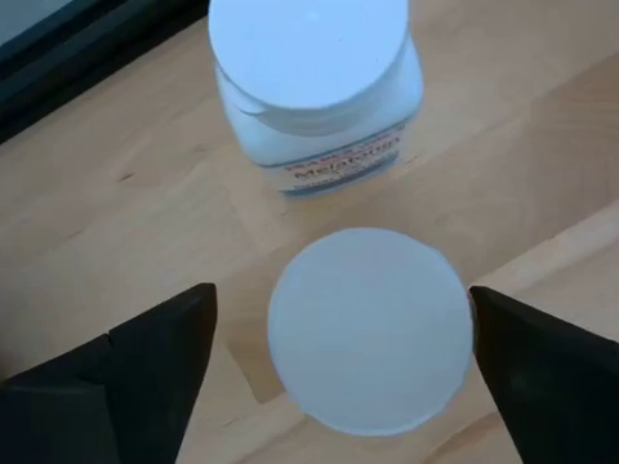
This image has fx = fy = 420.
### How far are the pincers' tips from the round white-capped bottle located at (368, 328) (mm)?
21

